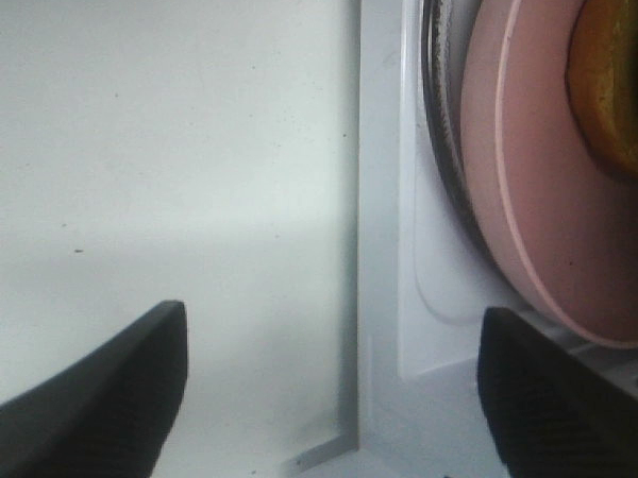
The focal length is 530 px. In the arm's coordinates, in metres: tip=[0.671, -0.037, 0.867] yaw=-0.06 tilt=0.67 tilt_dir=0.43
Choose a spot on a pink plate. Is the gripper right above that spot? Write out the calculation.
Pink plate: at (542, 212)
Going straight down, the gripper lands at: (195, 276)
Error right in the image ≈ 0.132 m
Error up in the image ≈ 0.021 m
Image right, in the arm's axes = (cos(yaw), sin(yaw)) = (cos(-0.06), sin(-0.06)) = (0.998, -0.060)
Image up, in the arm's axes = (-sin(yaw), cos(yaw)) = (0.060, 0.998)
Move = error right * image right + error up * image up = 0.132 * (0.998, -0.060) + 0.021 * (0.060, 0.998) = (0.133, 0.013) m
Goal = tip + move = (0.671, -0.037) + (0.133, 0.013) = (0.804, -0.024) m
Length of the move = sqrt(0.133^2 + 0.013^2) = 0.134 m
Lined up (within 0.02 m)? 0.134 >= 0.02, so no
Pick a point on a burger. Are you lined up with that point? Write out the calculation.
Burger: at (617, 86)
Going straight down, the gripper lands at: (195, 276)
Error right in the image ≈ 0.143 m
Error up in the image ≈ 0.072 m
Image right, in the arm's axes = (cos(yaw), sin(yaw)) = (cos(-0.06), sin(-0.06)) = (0.998, -0.060)
Image up, in the arm's axes = (-sin(yaw), cos(yaw)) = (0.060, 0.998)
Move = error right * image right + error up * image up = 0.143 * (0.998, -0.060) + 0.072 * (0.060, 0.998) = (0.147, 0.063) m
Goal = tip + move = (0.671, -0.037) + (0.147, 0.063) = (0.818, 0.026) m
Length of the move = sqrt(0.147^2 + 0.063^2) = 0.160 m
Lined up (within 0.02 m)? 0.160 >= 0.02, so no
